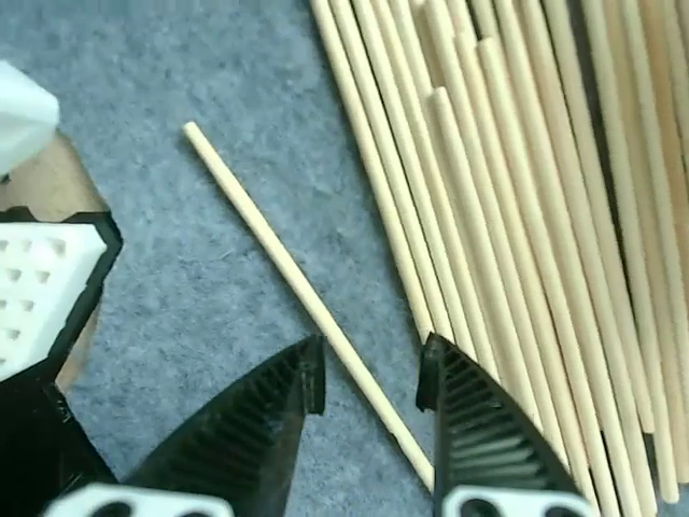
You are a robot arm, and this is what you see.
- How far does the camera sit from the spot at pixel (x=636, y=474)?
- About 17.3 centimetres
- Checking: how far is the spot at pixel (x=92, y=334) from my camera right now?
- About 16.9 centimetres
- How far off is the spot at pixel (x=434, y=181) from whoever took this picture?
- About 16.1 centimetres
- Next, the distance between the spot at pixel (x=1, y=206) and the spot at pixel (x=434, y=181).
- About 14.8 centimetres
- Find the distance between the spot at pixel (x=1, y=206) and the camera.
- About 16.7 centimetres
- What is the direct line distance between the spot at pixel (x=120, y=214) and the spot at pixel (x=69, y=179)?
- About 2.1 centimetres
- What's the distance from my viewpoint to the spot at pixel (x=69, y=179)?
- About 16.3 centimetres
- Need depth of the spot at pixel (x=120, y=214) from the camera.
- About 16.2 centimetres
